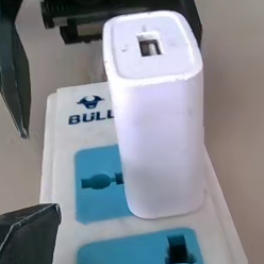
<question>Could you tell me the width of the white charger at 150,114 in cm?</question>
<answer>2.3 cm</answer>
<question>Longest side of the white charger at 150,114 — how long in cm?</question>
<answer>6.2 cm</answer>
